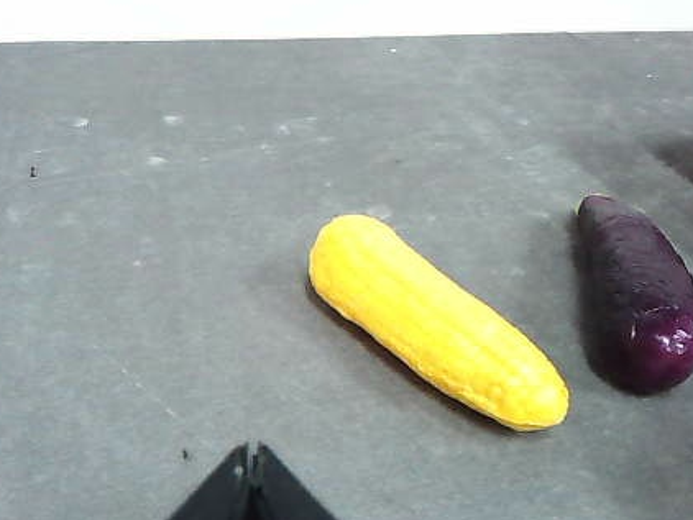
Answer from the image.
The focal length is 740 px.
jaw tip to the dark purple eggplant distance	9.7 inches
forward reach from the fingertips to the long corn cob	6.2 inches
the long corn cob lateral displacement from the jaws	right: 2.9 inches
